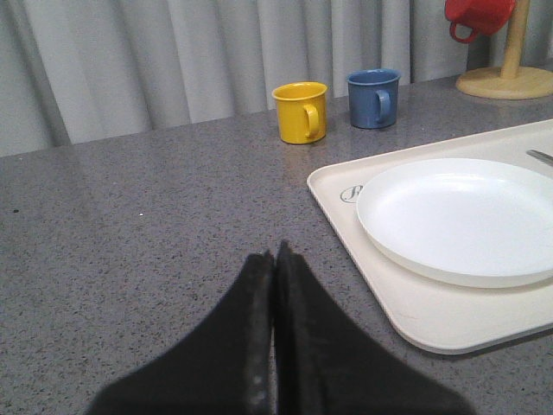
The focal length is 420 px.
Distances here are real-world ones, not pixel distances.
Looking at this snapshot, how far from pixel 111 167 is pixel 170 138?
0.112 meters

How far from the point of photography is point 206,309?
34.0 cm

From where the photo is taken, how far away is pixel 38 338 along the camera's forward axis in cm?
32.6

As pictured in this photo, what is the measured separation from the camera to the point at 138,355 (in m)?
0.299

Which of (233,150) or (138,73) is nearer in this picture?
(233,150)

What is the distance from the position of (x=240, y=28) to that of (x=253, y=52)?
42 millimetres

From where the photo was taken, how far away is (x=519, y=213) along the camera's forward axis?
0.385 meters

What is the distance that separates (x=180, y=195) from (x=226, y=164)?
0.090m

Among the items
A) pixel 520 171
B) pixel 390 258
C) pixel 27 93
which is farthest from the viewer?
pixel 27 93

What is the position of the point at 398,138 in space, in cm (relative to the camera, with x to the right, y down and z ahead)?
(16.5, -6.7, 57.8)

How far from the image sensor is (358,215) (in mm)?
380

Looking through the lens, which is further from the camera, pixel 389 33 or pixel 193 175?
pixel 389 33

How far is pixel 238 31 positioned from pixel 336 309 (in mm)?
677

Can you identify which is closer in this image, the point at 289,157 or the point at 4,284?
the point at 4,284

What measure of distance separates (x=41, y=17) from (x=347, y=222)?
0.535 metres

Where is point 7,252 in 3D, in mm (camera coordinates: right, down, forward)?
(-277, 66, 438)

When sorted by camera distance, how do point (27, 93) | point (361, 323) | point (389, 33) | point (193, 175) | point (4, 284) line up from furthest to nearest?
point (389, 33) → point (27, 93) → point (193, 175) → point (4, 284) → point (361, 323)

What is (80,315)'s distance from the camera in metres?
0.342

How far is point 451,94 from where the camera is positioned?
708 mm

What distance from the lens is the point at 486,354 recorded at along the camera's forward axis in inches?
10.47

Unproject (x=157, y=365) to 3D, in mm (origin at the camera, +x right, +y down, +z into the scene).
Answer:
(-18, 27, 66)

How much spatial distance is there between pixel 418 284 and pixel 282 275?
0.245 metres

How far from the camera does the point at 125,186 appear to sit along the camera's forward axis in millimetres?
547
